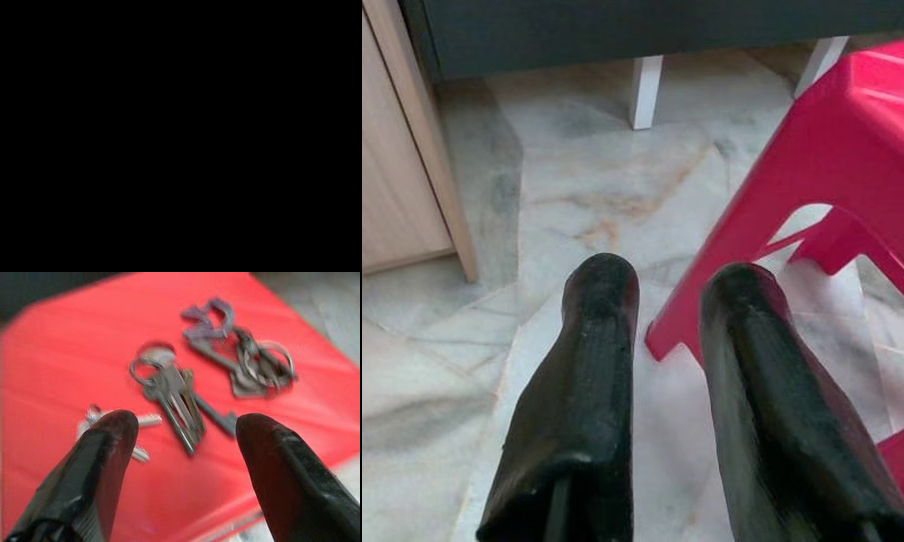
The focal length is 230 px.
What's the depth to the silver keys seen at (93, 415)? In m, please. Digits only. 0.157
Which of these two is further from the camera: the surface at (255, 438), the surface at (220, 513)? surface at (220, 513)
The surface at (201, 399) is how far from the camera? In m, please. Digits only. 0.154
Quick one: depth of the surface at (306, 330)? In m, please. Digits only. 0.180
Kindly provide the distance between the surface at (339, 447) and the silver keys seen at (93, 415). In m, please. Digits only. 0.161
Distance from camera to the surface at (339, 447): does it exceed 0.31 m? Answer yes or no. no
